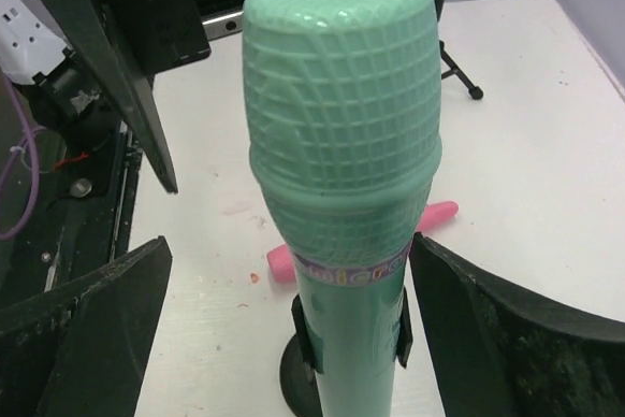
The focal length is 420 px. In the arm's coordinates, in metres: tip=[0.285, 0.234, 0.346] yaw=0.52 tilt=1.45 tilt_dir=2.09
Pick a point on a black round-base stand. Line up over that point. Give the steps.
Black round-base stand: at (300, 389)
Going straight down, the gripper lands at: (289, 248)
Gap right in the picture ≈ -0.009 m (as if seen from straight overhead; perspective puts the point's pixel right of the landing spot)
Gap up in the picture ≈ 0.000 m
Picture right, in the arm's axes = (cos(yaw), sin(yaw)) = (cos(0.52), sin(0.52)) = (0.868, 0.497)
Picture up, in the arm's axes = (-sin(yaw), cos(yaw)) = (-0.497, 0.868)
Move = gap right × picture right + gap up × picture up = -0.009 × (0.868, 0.497) + 0.000 × (-0.497, 0.868) = (-0.008, -0.004) m
Goal = tip + move = (0.285, 0.234) + (-0.008, -0.004) = (0.277, 0.230) m
Length of the move = √((-0.008)² + (-0.004)²) = 0.009 m
Lined up before the move (within 0.02 m)? 0.009 < 0.02, so yes
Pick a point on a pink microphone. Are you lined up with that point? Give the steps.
Pink microphone: at (436, 214)
Going straight down, the gripper lands at: (289, 248)
Gap right in the picture ≈ 0.153 m
Gap up in the picture ≈ 0.185 m
Picture right, in the arm's axes = (cos(yaw), sin(yaw)) = (cos(0.52), sin(0.52)) = (0.868, 0.497)
Picture up, in the arm's axes = (-sin(yaw), cos(yaw)) = (-0.497, 0.868)
Move = gap right × picture right + gap up × picture up = 0.153 × (0.868, 0.497) + 0.185 × (-0.497, 0.868) = (0.041, 0.237) m
Goal = tip + move = (0.285, 0.234) + (0.041, 0.237) = (0.326, 0.471) m
Length of the move = √(0.041² + 0.237²) = 0.241 m
Lined up (within 0.02 m)? 0.241 ≥ 0.02, so no
